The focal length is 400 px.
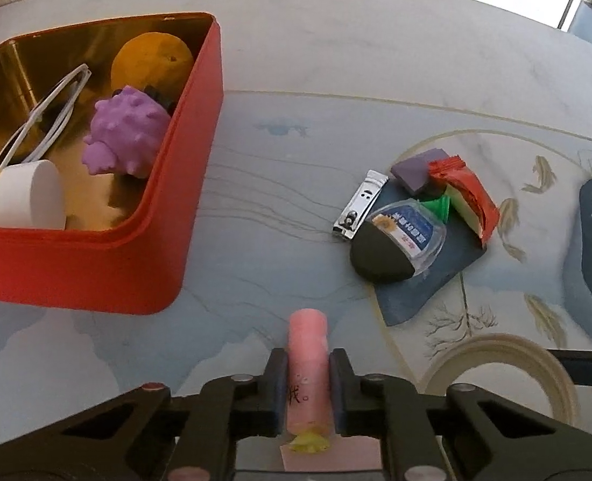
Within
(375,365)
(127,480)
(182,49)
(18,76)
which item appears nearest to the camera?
(127,480)

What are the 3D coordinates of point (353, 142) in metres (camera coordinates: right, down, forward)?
(0.037, -0.064, 0.257)

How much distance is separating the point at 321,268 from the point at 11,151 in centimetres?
19.9

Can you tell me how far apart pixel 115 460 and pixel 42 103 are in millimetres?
256

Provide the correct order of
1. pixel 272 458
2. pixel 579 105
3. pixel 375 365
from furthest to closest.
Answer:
pixel 579 105
pixel 375 365
pixel 272 458

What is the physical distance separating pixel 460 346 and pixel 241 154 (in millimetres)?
168

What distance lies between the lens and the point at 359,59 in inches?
12.64

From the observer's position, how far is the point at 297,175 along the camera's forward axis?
238 millimetres

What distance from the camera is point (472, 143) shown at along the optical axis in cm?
27.0

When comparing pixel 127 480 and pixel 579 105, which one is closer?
pixel 127 480

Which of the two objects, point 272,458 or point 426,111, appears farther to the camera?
point 426,111

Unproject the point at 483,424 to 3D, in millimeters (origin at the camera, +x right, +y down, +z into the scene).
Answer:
(38, 37, 69)

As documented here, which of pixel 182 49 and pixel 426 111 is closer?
pixel 182 49

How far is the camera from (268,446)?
15.1cm

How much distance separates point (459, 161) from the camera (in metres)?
0.230

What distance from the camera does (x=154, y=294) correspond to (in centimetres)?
17.0

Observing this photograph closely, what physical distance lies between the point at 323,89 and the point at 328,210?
0.387ft

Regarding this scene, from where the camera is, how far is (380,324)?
0.614ft

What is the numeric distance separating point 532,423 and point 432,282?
5.36 inches

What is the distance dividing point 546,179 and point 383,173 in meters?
0.133

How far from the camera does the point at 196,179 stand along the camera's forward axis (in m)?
0.213

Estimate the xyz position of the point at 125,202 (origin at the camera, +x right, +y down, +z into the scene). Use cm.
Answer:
(-9.9, -2.3, 22.0)

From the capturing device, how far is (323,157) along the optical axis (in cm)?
24.8
